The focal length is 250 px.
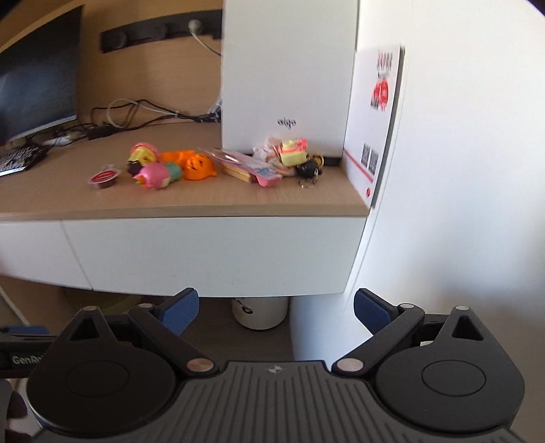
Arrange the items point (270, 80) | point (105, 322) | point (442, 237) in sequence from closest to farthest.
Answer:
1. point (105, 322)
2. point (442, 237)
3. point (270, 80)

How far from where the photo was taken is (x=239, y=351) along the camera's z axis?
100.0cm

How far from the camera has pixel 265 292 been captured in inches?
15.78

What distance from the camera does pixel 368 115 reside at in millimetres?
318

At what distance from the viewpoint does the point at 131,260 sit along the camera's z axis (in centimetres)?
36.5

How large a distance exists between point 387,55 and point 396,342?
322mm

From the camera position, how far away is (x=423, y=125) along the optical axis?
207 millimetres

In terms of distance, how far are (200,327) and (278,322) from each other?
0.360 m

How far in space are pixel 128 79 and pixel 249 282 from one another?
2.514 ft

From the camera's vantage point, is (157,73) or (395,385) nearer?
(395,385)

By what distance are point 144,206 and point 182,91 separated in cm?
57.9

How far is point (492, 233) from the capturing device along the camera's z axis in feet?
0.425

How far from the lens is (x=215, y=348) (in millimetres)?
1010

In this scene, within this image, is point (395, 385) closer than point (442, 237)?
Yes

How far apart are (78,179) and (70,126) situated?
0.514 meters

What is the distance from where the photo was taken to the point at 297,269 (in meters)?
0.379

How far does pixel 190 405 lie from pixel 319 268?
0.354 meters

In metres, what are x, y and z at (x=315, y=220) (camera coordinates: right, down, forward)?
(0.052, -0.013, 0.336)

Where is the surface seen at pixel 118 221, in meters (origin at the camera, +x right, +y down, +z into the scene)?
(-0.226, -0.014, 0.322)

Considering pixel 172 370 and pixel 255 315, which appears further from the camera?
pixel 255 315

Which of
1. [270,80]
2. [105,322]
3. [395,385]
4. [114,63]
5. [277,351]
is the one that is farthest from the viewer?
[277,351]

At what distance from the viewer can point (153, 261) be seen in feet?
1.214

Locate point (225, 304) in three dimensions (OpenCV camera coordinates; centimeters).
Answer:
(-24.2, 35.6, 120.4)
